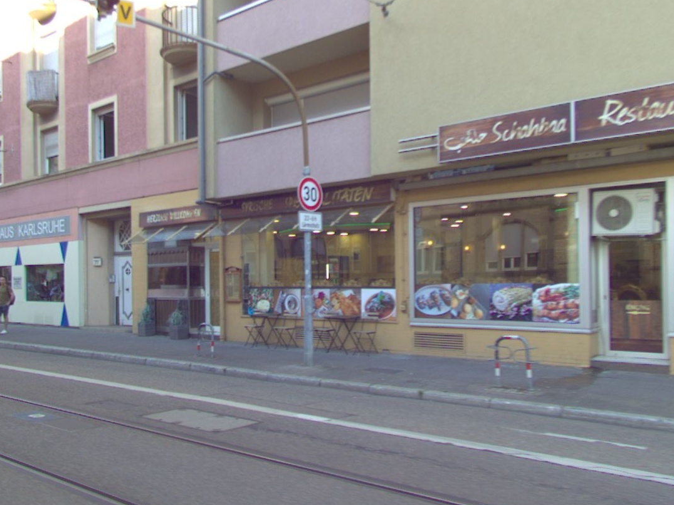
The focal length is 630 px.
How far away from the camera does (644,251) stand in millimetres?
14610

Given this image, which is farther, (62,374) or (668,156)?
(62,374)

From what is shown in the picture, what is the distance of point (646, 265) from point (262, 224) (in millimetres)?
8835

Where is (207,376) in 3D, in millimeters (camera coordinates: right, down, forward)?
(-2256, 2090, 10586)

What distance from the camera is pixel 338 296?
12983mm

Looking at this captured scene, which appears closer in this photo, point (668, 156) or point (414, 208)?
point (668, 156)

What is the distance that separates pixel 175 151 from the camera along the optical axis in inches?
634

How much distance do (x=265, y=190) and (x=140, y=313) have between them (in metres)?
6.02

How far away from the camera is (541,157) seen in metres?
10.4

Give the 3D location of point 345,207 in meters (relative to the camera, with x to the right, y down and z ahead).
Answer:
(0.14, -0.89, 12.82)

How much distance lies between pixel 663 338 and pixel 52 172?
17.6m

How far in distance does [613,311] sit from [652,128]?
303 cm

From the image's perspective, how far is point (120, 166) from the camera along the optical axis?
17613mm

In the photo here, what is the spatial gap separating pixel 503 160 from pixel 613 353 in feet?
11.5

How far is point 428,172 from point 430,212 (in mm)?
1214

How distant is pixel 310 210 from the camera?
43.8 ft

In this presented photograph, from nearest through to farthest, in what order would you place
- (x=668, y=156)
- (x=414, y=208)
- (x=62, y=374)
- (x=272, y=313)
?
(x=668, y=156) → (x=62, y=374) → (x=414, y=208) → (x=272, y=313)

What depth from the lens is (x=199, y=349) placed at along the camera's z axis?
13.7 meters

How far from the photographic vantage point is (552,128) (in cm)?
963

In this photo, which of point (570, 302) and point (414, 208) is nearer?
point (570, 302)

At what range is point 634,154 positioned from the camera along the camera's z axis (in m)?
9.63

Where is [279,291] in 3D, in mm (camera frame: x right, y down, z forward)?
(-1298, 851, 13900)

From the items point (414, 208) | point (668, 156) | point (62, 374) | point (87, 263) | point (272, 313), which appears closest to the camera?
point (668, 156)
